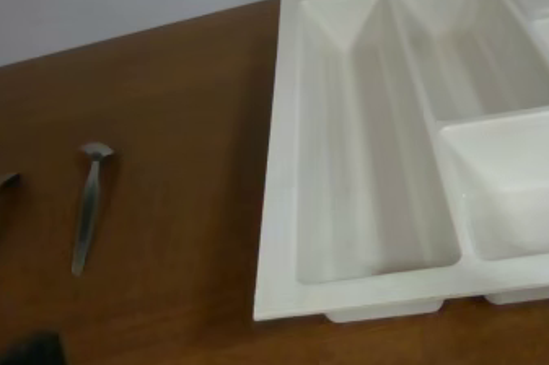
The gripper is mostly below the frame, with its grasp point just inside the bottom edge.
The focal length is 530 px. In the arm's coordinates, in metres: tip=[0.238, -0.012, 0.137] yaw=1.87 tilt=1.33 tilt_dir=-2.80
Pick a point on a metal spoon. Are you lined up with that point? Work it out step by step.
Metal spoon: at (96, 150)
Going straight down, the gripper lands: below the picture
Gap right in the picture ≈ -0.201 m
Gap up in the picture ≈ 0.271 m
Picture right, in the arm's axes = (cos(yaw), sin(yaw)) = (cos(1.87), sin(1.87)) = (-0.295, 0.956)
Picture up, in the arm's axes = (-sin(yaw), cos(yaw)) = (-0.956, -0.295)
Move = gap right × picture right + gap up × picture up = -0.201 × (-0.295, 0.956) + 0.271 × (-0.956, -0.295) = (-0.200, -0.272) m
Goal = tip + move = (0.238, -0.012) + (-0.200, -0.272) = (0.038, -0.284) m
Distance to move = √((-0.200)² + (-0.272)²) = 0.338 m
Lined up (within 0.02 m)? 0.338 ≥ 0.02, so no
